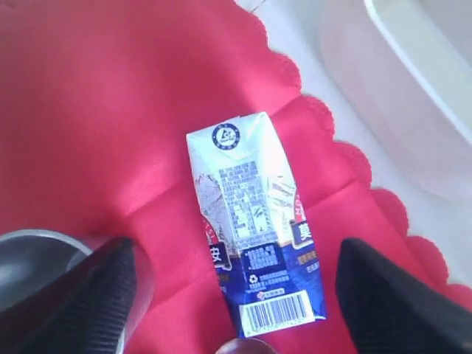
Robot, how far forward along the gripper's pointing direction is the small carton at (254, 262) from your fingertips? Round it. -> 4 centimetres
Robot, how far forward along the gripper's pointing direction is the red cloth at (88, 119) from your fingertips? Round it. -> 12 centimetres
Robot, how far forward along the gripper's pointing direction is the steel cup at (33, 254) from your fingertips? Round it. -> 7 centimetres
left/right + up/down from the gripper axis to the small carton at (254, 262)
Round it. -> 1 centimetre to the right; 3 centimetres down
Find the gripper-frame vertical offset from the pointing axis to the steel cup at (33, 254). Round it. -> 4 centimetres down
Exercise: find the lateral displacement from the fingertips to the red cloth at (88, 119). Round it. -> 9 centimetres to the left
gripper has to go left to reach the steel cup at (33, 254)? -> yes
